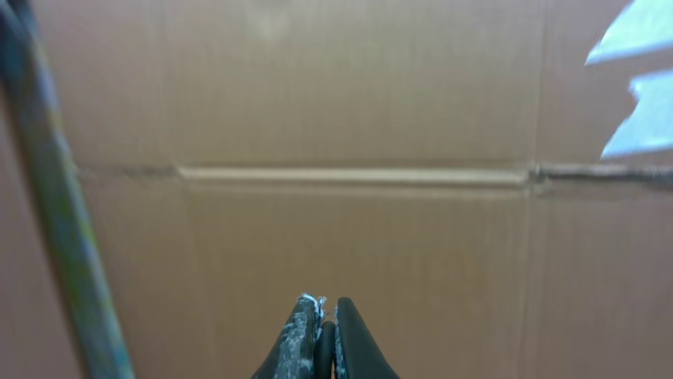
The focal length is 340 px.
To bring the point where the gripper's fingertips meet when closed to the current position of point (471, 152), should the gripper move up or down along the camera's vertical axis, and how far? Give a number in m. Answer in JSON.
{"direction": "up", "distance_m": 0.065}

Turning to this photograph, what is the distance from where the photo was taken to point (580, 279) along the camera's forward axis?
0.279 meters

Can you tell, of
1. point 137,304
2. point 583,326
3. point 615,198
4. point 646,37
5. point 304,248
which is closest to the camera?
point 646,37

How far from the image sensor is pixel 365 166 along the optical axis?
32.4 centimetres

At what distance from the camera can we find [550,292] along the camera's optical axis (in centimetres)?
29.0

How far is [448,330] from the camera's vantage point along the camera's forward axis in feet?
1.104

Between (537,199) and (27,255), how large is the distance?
614mm

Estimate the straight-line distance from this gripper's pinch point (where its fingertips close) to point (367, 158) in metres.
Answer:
0.237

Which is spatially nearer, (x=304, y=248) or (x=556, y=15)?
(x=556, y=15)

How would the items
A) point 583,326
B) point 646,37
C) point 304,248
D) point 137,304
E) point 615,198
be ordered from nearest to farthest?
point 646,37 < point 615,198 < point 583,326 < point 304,248 < point 137,304

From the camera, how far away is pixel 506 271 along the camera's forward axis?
0.984ft

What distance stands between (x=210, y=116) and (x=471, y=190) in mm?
277

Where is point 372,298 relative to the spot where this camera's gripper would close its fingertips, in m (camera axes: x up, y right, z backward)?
(-0.082, 0.041, -0.265)

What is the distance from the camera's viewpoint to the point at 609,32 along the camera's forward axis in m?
0.235

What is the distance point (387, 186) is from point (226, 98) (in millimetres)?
191

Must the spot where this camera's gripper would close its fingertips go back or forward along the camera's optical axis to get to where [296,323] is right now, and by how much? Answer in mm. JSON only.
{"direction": "back", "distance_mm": 20}

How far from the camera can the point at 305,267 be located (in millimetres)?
381

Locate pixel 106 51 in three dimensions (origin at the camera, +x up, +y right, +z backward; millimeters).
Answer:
(164, -272, -404)

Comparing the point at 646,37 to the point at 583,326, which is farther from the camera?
the point at 583,326

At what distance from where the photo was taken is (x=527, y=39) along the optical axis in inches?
9.97

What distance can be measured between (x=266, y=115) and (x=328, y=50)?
9.0 cm

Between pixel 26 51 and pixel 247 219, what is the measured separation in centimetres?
37.0

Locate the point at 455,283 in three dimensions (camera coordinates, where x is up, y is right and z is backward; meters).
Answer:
(-0.090, 0.115, -0.321)

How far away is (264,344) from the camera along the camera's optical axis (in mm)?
442

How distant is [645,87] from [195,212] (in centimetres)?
44.1

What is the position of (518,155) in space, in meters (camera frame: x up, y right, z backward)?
(0.026, 0.150, -0.275)

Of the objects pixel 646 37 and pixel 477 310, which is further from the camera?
pixel 477 310
